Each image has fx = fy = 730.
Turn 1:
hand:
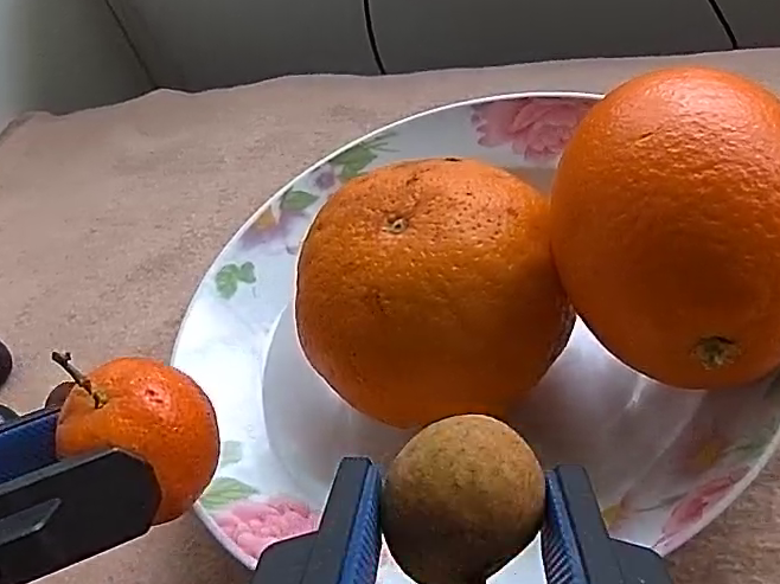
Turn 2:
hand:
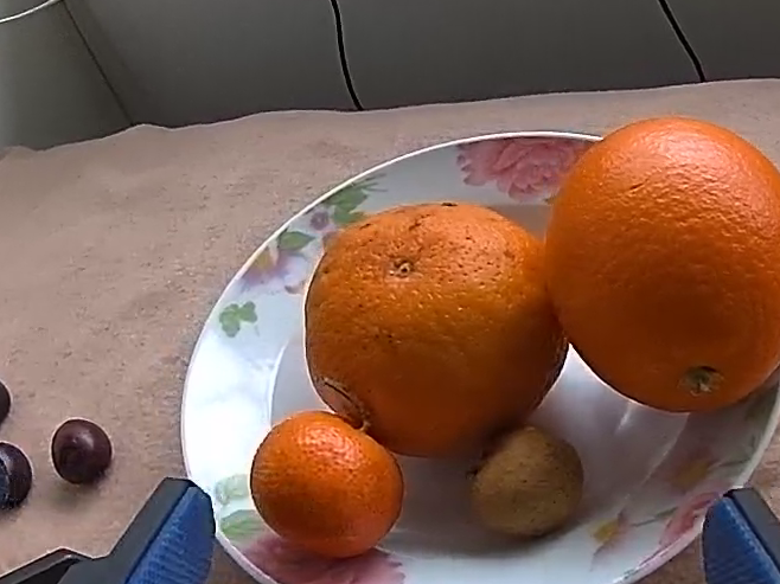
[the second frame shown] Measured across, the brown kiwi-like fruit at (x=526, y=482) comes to 1.1 inches.
